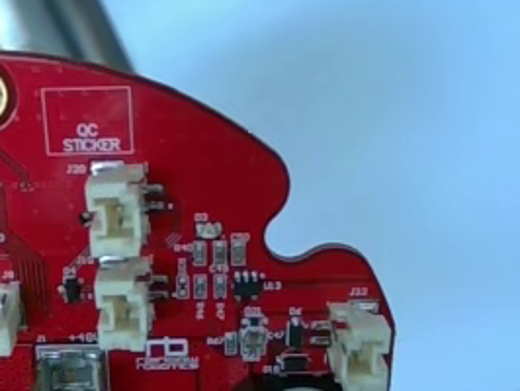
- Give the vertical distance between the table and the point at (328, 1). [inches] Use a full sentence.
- The point at (328, 1) is 0.0 inches above the table.
